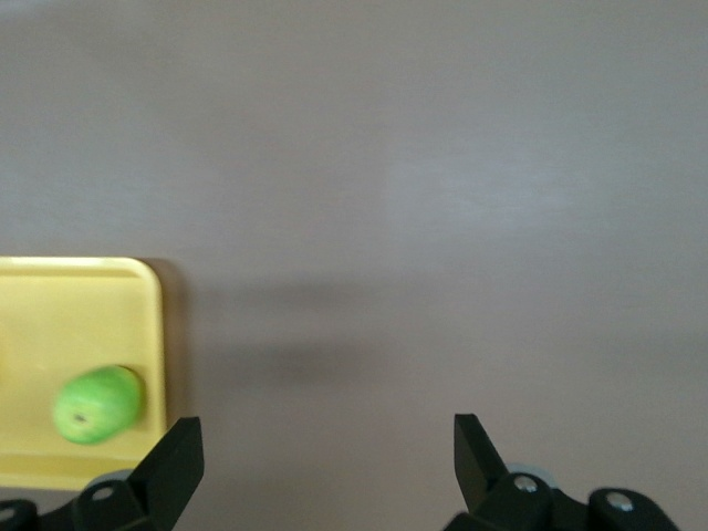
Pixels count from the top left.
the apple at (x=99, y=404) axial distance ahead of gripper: 252 mm
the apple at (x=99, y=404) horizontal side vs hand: left
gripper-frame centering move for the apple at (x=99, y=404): left by 245 mm, down by 107 mm
